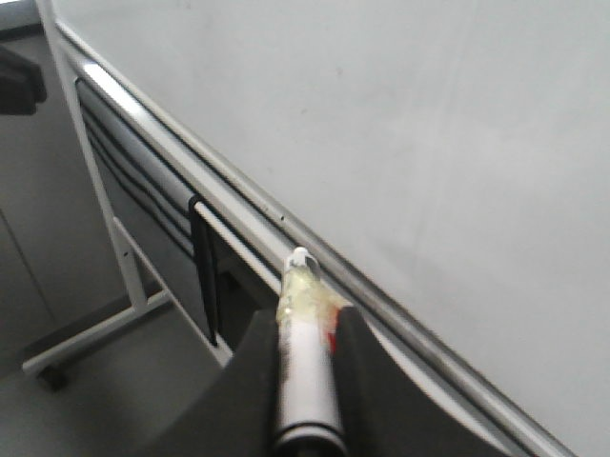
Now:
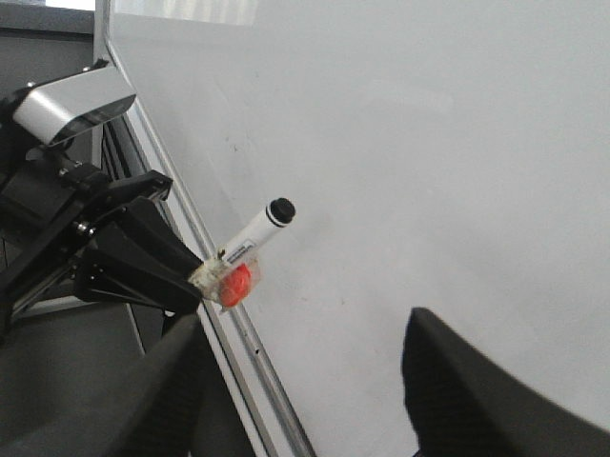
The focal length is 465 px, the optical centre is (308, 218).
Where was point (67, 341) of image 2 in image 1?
[128, 353]
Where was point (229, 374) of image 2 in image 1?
[268, 271]
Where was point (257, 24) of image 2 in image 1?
out of view
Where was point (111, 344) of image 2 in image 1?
[170, 344]
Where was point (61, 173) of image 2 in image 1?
moved
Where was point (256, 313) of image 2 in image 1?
[268, 177]
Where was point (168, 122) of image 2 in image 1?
[128, 51]
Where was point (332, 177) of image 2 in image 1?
out of view
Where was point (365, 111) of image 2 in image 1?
out of view
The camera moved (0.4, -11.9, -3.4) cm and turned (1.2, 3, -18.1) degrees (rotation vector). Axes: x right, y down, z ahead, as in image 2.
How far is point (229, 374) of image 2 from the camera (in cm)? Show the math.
In image 1: (268, 271)
Lens distortion: small
Corrected for the turn = (268, 271) rotated by (-1.2, -3, 18.1) degrees = (227, 262)
Shift in y = 262 − 374 = -112 px
Pixels from centre = 262 − 218 = 44 px
Depth = (focal length × move down − pixels from centre × move ahead) / shift = (465 × (-11.9) − 44 × (-3.4)) / (-112) = (-5533.5 − (-149.6)) / (-112) = -5383.9 / (-112) = 48.1 cm
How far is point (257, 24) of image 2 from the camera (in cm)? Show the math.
In image 1: out of view, so can't triangulate
Estimated depth ≈ 34.5 cm
